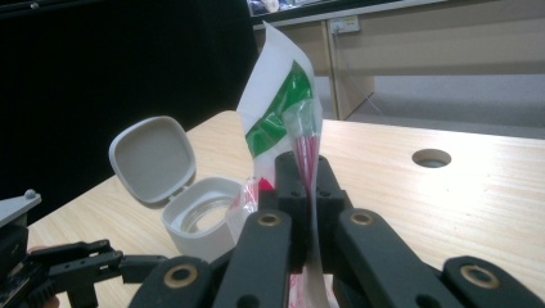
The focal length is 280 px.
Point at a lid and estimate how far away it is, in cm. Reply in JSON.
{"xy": [152, 157], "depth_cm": 26.5}
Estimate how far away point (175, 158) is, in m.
0.284
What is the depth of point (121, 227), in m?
0.428
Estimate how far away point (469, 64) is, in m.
1.384
